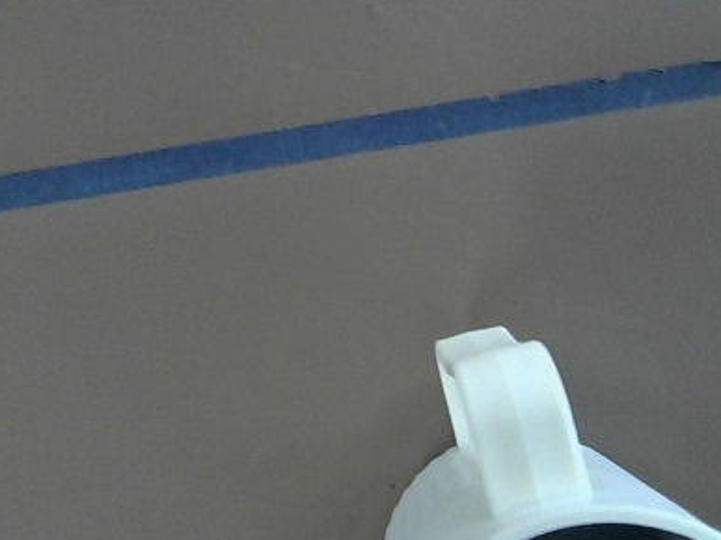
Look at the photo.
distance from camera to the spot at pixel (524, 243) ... 0.24 metres
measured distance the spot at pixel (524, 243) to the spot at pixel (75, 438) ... 0.14 metres
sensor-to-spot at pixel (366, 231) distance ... 0.24 metres
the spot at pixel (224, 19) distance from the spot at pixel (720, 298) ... 0.16 metres
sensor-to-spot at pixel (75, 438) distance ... 0.24 metres
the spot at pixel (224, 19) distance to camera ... 0.24 metres
